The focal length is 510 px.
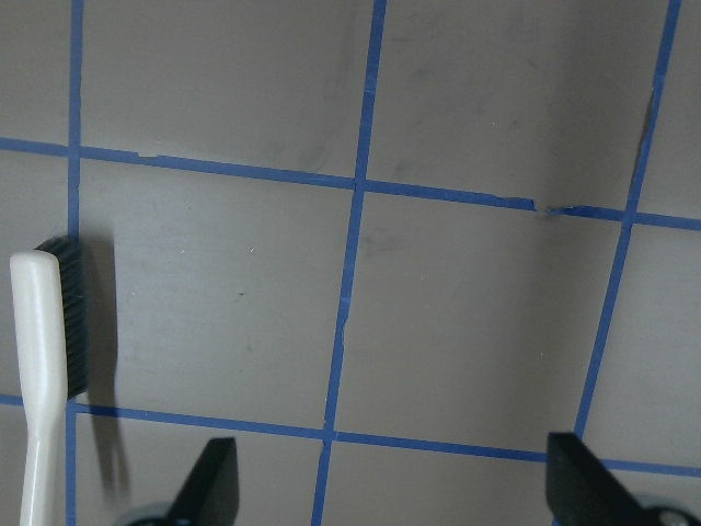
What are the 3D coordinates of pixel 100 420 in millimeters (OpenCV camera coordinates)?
(-239, 148, 482)

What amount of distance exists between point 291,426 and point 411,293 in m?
0.17

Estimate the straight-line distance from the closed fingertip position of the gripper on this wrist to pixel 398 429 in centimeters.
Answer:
34.1

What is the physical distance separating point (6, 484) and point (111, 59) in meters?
0.42

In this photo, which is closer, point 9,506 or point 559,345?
point 559,345

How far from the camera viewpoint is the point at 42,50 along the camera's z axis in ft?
1.36

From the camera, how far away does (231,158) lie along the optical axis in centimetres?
43.2

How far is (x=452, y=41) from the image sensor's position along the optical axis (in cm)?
41.3

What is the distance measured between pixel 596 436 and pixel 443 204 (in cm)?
27.2

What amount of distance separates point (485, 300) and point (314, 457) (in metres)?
0.22

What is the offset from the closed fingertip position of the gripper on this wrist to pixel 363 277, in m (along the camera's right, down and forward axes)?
(-0.002, -0.046, 0.294)

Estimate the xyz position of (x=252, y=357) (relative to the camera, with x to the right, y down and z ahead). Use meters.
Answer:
(-0.092, 0.086, 0.470)

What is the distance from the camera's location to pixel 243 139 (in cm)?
42.9

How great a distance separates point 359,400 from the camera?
479 millimetres

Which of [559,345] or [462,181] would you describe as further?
[559,345]

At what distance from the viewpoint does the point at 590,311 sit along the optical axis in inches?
18.18

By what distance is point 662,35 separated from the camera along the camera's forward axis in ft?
1.35

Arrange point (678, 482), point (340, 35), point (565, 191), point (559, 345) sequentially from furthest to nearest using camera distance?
point (678, 482) → point (559, 345) → point (565, 191) → point (340, 35)

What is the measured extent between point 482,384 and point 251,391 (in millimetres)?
217

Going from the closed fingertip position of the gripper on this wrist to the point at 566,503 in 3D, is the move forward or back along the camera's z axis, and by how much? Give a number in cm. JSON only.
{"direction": "back", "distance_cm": 2.8}

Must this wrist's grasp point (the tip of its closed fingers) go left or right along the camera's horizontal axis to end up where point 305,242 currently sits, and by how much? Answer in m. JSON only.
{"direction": "left", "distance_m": 0.053}

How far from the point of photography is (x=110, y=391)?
47.6cm

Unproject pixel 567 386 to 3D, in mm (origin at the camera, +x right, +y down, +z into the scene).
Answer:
(203, 114, 477)

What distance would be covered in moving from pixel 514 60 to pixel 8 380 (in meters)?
0.54

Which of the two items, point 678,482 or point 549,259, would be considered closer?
point 549,259

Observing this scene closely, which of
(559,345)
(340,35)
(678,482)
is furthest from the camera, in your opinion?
(678,482)

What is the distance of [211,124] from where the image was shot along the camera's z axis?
426 millimetres
